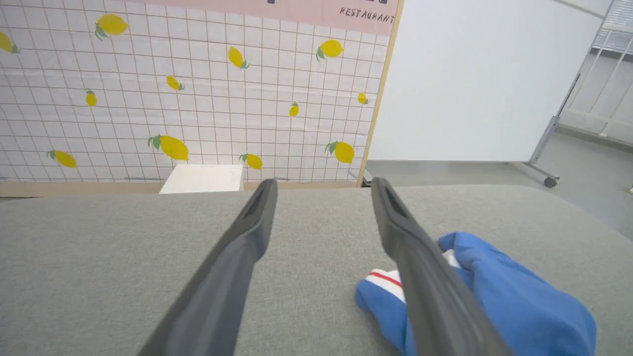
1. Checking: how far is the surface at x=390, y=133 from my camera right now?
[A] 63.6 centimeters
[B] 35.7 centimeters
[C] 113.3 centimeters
C
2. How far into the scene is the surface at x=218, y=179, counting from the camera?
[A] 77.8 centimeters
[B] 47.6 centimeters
A
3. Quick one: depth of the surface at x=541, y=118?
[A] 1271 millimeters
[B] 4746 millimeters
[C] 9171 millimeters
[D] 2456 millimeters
A
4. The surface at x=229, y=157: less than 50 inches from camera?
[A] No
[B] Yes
B
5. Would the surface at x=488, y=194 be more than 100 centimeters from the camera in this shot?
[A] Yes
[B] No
B
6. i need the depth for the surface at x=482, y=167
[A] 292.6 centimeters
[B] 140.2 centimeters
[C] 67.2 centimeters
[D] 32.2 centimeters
B
